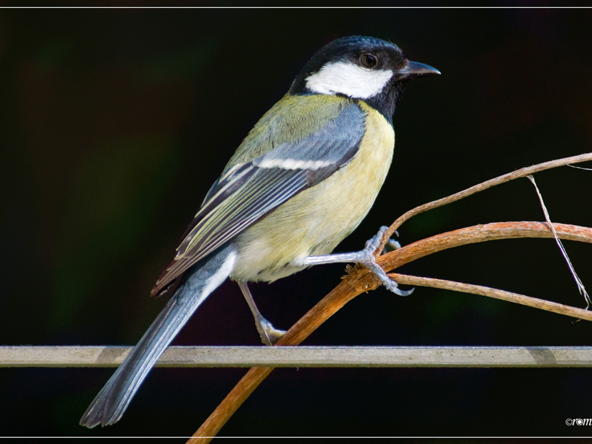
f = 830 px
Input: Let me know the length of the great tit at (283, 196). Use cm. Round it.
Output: 14
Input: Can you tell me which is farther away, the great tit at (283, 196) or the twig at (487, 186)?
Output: great tit
